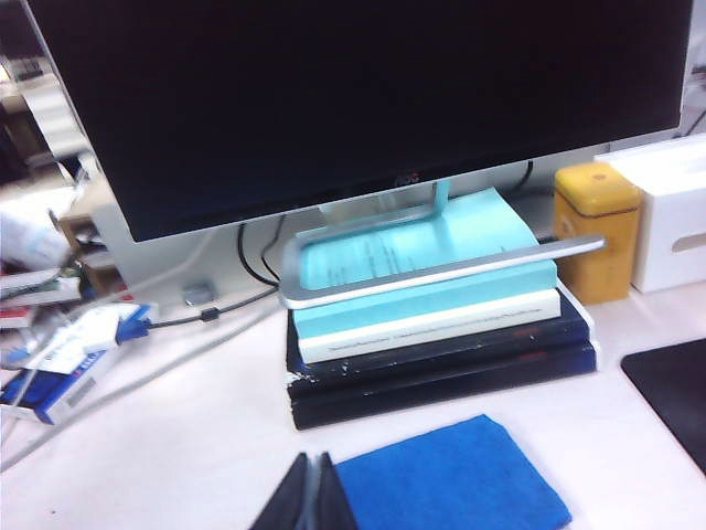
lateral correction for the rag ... 79 millimeters right
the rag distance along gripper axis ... 186 millimeters
